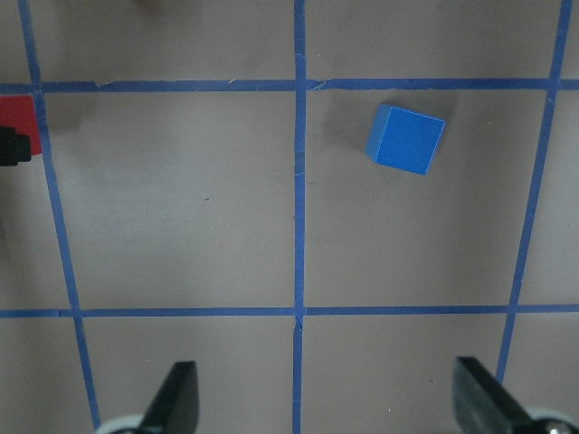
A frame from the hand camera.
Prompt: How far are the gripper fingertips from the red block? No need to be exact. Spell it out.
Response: Thirty-three centimetres.

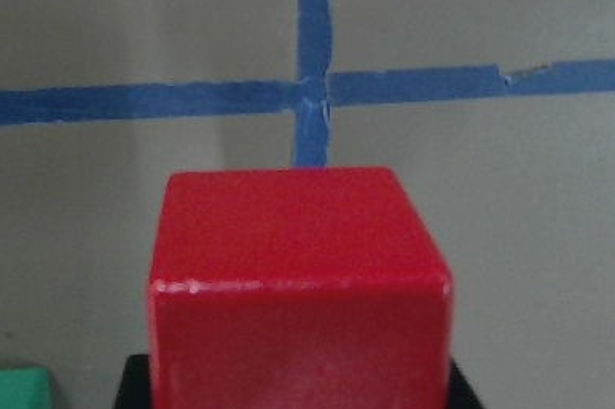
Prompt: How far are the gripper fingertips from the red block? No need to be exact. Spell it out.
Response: Six centimetres.

